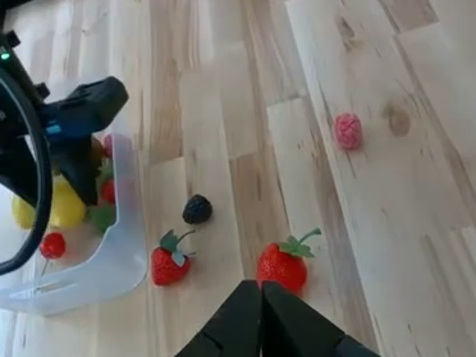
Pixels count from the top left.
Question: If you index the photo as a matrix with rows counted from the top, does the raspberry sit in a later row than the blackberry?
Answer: no

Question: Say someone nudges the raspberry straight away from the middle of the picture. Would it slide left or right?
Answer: right

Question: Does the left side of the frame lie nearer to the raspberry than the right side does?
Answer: no

